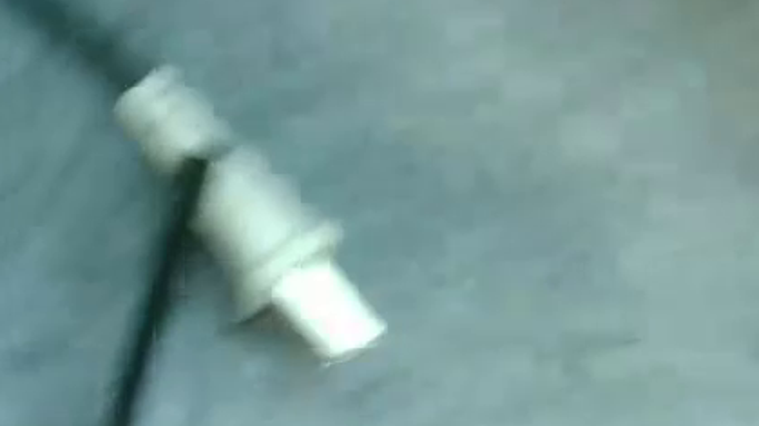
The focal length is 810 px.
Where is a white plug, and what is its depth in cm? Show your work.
Location: (272, 245)
Edge pixels: (162, 69), (343, 355)
Size in pixels = sqrt((343 - 162)**2 + (355 - 69)**2) = 338 px
Real size ~ 6.0 cm
Distance = focal length * real size / size in pixels = 810 * 6.0 / 338 = 14.4 cm
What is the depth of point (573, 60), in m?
0.170
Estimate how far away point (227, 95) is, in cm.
14.8
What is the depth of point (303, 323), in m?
0.150
